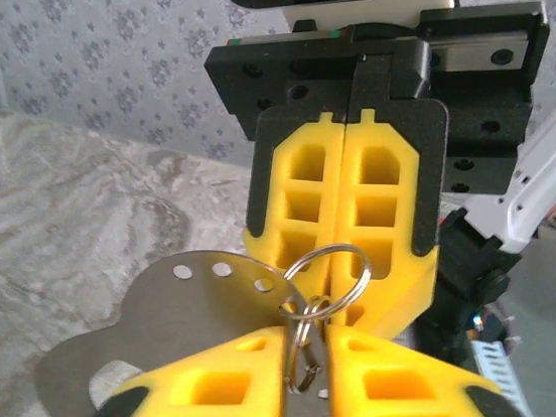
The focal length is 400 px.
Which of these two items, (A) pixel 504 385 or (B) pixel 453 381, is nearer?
(B) pixel 453 381

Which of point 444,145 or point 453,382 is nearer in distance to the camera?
point 453,382

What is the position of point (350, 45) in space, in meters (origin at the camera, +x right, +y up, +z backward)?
(0.021, 0.048, -0.115)

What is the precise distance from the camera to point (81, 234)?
0.484 metres

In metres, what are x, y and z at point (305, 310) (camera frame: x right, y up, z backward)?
(0.007, -0.025, -0.099)

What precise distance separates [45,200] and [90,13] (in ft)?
1.077

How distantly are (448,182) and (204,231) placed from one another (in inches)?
16.56

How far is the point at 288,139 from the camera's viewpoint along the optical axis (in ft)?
0.370

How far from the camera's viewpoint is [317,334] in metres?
0.098

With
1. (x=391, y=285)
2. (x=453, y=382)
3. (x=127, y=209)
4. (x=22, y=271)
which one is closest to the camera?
(x=453, y=382)

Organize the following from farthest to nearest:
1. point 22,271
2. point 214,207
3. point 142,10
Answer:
point 142,10 → point 214,207 → point 22,271

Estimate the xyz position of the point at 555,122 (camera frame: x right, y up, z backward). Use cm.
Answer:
(27.1, 8.4, -36.6)

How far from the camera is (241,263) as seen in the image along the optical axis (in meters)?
0.099

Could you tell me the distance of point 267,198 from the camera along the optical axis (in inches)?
4.37

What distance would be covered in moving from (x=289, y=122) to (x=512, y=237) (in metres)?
0.355

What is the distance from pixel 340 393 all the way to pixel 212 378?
24 millimetres

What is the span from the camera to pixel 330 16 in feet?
0.389

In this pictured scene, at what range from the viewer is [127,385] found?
68 mm

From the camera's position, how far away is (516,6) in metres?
0.105

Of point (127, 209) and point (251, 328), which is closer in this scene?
point (251, 328)

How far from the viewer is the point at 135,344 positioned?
0.372ft

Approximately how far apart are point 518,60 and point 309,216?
7.7 cm

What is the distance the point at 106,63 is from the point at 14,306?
1.482 ft
